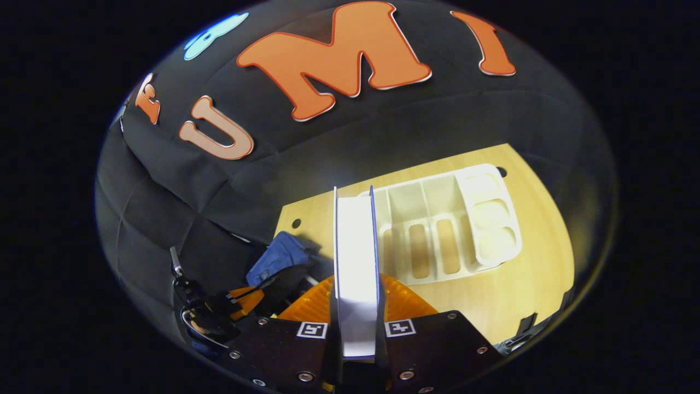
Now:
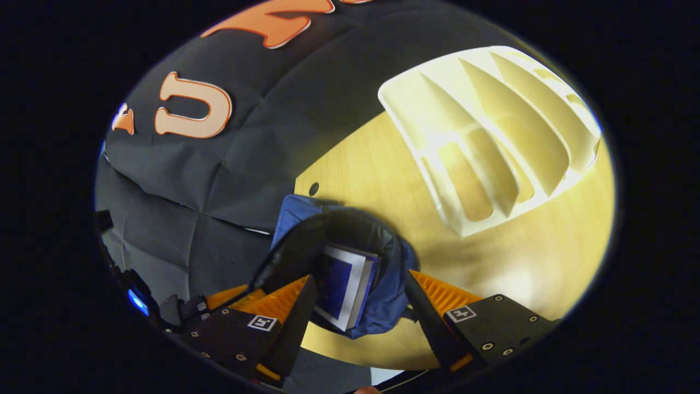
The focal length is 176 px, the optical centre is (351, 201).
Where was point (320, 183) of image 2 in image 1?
[302, 221]
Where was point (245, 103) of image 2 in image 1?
[263, 150]
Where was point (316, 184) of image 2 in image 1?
[298, 220]
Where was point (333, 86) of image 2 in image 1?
[333, 158]
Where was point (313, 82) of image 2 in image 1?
[319, 152]
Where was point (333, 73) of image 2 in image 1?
[336, 150]
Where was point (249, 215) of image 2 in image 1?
[237, 225]
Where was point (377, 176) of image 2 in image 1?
hidden
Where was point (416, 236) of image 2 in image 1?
hidden
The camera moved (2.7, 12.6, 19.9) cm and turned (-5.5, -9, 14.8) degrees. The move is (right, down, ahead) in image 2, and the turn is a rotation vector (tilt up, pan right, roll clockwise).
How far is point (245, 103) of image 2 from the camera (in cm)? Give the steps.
Same point in image 1: (263, 150)
Lens distortion: too large to triangulate
Depth ~ 33.2 cm
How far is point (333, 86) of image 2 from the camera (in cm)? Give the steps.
Same point in image 1: (333, 158)
Lens distortion: too large to triangulate
Depth ~ 35.7 cm
